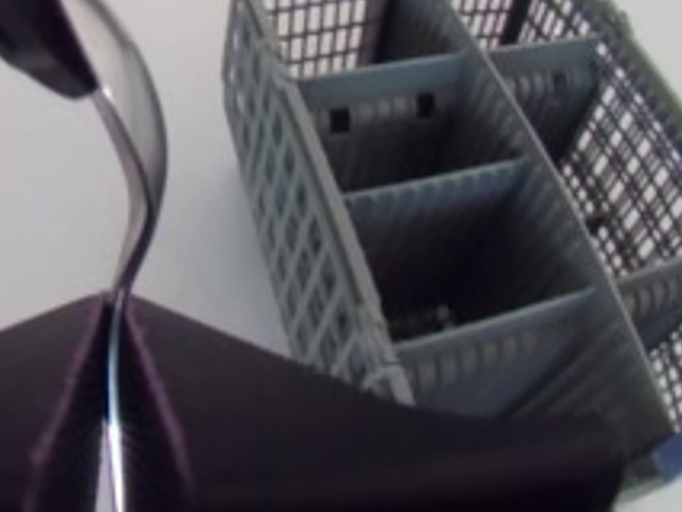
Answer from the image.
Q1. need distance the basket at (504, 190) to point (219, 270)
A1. The straight-line distance between the basket at (504, 190) and point (219, 270) is 138 mm.

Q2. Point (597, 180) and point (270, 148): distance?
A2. Straight-line distance, point (597, 180) to point (270, 148): 148 mm.

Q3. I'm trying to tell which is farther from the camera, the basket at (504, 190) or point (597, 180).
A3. Between point (597, 180) and the basket at (504, 190), the one that lies farther from the camera is point (597, 180).

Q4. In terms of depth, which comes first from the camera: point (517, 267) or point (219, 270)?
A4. In the comparison between point (517, 267) and point (219, 270), the closer to the camera is point (517, 267).

